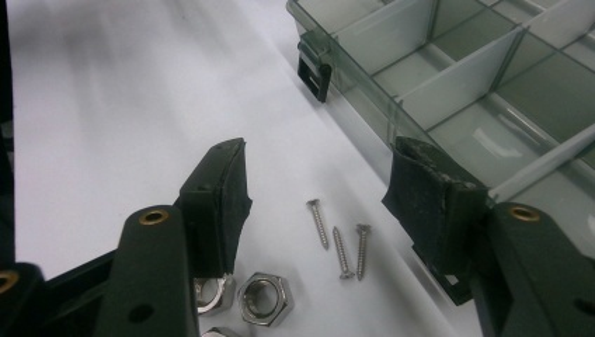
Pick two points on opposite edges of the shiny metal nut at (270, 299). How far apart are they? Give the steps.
Actual span ≈ 2.2 cm
Edge pixels: (239, 299), (292, 299)
Span in pixels = 292 - 239 = 53 px
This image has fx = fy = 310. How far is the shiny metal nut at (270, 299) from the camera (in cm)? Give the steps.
Depth = focal length * actual span / span in pixels = 310 * 2.2 / 53 = 12.9 cm
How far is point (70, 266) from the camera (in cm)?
16.7
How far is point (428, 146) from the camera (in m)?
0.092
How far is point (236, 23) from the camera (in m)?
0.233
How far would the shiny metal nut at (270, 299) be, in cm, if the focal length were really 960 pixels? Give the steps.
Depth = focal length * actual span / span in pixels = 960 * 2.2 / 53 = 39.8 cm
